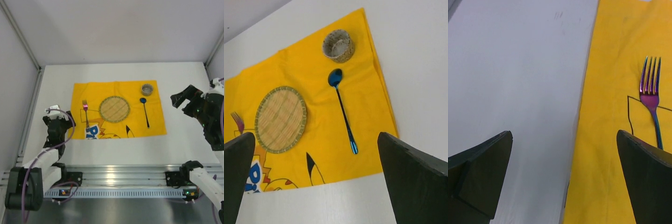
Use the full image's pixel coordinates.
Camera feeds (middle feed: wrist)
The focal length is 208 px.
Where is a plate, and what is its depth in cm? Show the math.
Pixel: (279, 118)
Endpoints: (281, 86), (281, 152)
Size in the image = 152 − 86 = 66 px
Actual size ≈ 18.2 cm
Distance = focal length × actual size ÷ size in the image = 208 × 18.2 ÷ 66 = 57.4 cm
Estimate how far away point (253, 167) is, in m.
0.581
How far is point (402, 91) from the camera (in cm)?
41.1
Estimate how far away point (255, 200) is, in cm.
55.5
